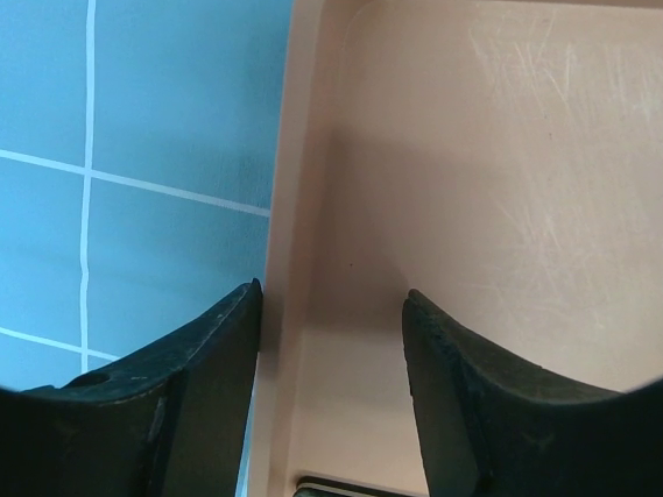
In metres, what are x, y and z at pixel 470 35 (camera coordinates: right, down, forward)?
(0.041, -0.063, 0.133)

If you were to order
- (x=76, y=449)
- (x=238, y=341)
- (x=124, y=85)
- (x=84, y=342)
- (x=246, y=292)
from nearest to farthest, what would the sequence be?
(x=76, y=449) < (x=238, y=341) < (x=246, y=292) < (x=124, y=85) < (x=84, y=342)

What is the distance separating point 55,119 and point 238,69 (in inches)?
2.93

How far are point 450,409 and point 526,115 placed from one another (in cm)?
9.4

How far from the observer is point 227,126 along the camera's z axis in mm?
163

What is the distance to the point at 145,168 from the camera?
0.565 ft

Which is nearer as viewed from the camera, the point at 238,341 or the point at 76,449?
the point at 76,449

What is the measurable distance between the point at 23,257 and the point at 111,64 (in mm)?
92

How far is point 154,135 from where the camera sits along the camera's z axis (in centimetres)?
16.8

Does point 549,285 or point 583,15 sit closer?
point 583,15

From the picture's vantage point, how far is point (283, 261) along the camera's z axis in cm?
14.5

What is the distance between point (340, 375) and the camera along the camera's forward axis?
0.561ft

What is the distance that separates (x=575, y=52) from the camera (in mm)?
130

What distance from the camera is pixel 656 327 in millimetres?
151

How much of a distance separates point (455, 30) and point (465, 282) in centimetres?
8.0

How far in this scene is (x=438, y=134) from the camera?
142mm

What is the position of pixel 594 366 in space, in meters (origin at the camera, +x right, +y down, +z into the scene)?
(0.092, 0.041, 0.159)

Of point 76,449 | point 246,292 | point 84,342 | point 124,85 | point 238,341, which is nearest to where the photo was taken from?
point 76,449

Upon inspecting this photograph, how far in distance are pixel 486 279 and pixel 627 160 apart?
2.21 inches

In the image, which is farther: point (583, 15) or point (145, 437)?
point (583, 15)

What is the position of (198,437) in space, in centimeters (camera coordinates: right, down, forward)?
(-2.5, 3.5, 8.6)

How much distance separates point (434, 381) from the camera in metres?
0.103

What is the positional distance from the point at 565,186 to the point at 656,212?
2.9 centimetres
